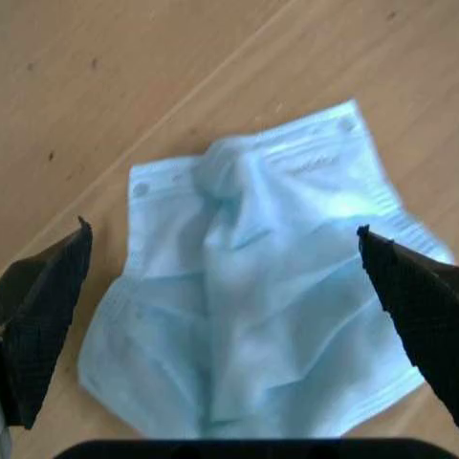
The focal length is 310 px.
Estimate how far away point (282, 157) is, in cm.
13.9
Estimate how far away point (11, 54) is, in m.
0.18
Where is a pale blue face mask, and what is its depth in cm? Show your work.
Pixel: (262, 296)
Edges: (82, 345), (439, 240)
Size in the image = sqrt((439 - 82)^2 + (345 - 240)^2) = 372 px
Real size ≈ 15.6 cm
Distance = focal length * real size / size in the image = 310 * 15.6 / 372 = 13.0 cm
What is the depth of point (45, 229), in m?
0.15
